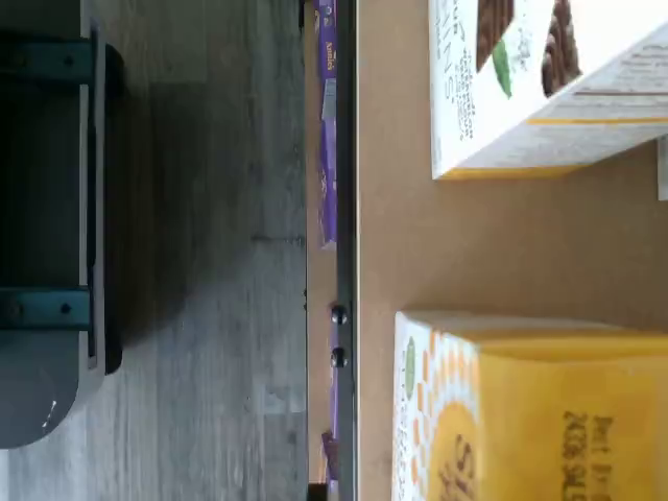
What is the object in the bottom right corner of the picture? It is a yellow and white box with dark printed text on it.
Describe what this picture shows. The picture looks down past the edge of a brown shelf holding packaged boxes, with purple packaging visible below it, a grey wood-look floor, and a dark object with a rounded grey part on the left.
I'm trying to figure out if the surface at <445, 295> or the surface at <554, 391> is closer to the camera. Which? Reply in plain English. Of the surface at <445, 295> and the surface at <554, 391>, the lower depth value goes to the surface at <554, 391>.
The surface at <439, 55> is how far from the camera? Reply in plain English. The range from the camera to the surface at <439, 55> is 23.0cm.
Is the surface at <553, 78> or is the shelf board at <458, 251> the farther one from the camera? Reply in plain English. For the surface at <553, 78> versus the shelf board at <458, 251>, the deeper object is the shelf board at <458, 251>.
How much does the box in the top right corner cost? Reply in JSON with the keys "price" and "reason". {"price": null, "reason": "The photo does not show a price for the box, so I can't tell what it costs."}
